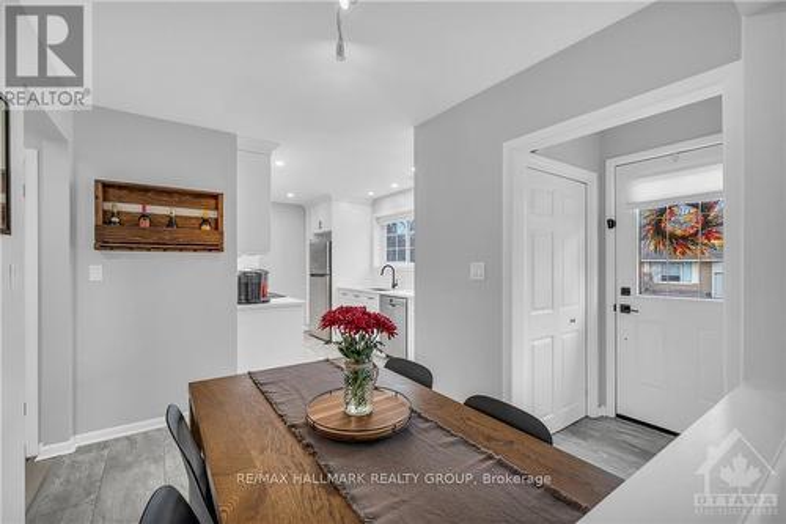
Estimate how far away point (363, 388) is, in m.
1.277
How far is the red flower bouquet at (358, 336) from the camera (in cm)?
126.5
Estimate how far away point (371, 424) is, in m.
1.245
